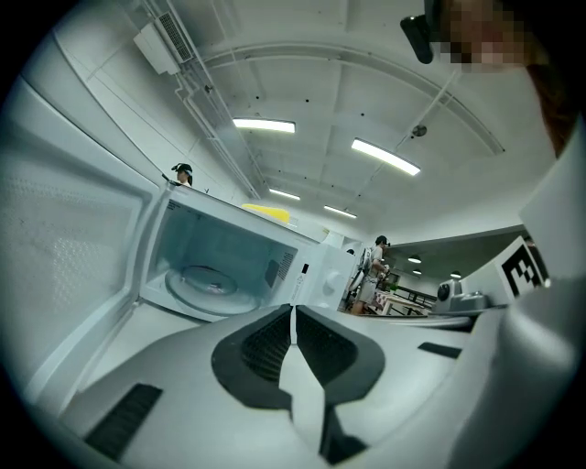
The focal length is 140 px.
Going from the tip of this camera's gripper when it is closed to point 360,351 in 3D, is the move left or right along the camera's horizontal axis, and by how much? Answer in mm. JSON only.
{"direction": "right", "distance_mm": 20}

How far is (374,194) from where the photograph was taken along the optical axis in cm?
396.7

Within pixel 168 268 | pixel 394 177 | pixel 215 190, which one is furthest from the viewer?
pixel 215 190

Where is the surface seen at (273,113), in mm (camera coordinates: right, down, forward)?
(-435, -2573, 2350)

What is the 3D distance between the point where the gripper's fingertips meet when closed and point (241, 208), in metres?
0.20

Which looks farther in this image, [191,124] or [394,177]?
[394,177]

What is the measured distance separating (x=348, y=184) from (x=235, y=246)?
14.176 feet

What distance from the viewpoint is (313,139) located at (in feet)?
9.27

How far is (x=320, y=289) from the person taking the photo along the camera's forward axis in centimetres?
28.0

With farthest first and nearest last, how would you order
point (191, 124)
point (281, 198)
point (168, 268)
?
point (281, 198)
point (191, 124)
point (168, 268)

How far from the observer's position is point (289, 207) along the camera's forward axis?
5.22 m

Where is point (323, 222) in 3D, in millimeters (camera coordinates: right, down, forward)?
(1140, -457, 5165)

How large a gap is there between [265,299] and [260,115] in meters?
3.58

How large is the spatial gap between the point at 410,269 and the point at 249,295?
19.723 ft

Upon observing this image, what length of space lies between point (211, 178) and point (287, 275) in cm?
428.2

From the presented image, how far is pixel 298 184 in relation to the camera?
500.1cm

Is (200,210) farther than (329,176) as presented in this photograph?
No

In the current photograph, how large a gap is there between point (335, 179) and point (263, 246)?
4.14m

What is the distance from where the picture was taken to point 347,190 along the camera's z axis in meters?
4.30

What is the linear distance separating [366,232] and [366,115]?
4.17 m

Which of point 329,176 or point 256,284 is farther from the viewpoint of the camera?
point 329,176

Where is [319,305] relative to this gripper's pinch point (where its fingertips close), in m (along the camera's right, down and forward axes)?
(0.047, 0.102, 0.167)

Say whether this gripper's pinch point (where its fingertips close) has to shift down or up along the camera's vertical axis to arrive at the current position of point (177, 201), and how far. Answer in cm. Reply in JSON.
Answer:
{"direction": "up", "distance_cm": 11.2}

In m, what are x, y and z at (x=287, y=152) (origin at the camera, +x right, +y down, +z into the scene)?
(-0.188, -2.282, 3.511)

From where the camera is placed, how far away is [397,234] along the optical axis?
386.3 cm

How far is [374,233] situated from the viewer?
4.78m

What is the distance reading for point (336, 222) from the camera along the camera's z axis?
16.949ft
